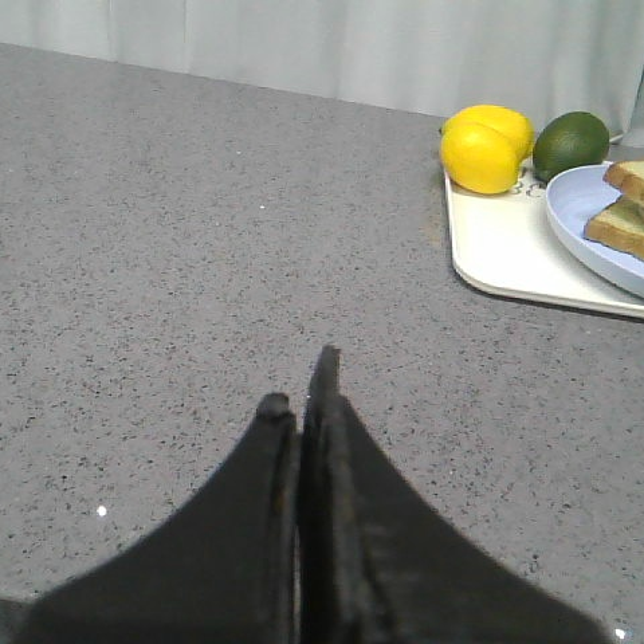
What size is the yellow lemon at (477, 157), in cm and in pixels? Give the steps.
Actual size ~ 7.8 cm
Opposite edges: (440, 142), (518, 174)
Size in pixels = sqrt((518 - 440)**2 + (174 - 142)**2) = 84 px
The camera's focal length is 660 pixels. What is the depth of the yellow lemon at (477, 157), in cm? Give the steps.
Distance = focal length * actual size / size in pixels = 660 * 7.8 / 84 = 61.3 cm
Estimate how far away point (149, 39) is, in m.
0.777
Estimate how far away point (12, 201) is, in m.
0.534
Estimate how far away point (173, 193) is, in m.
0.574
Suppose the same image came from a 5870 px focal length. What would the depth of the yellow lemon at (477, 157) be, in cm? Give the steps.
Distance = focal length * actual size / size in pixels = 5870 * 7.8 / 84 = 545.1 cm
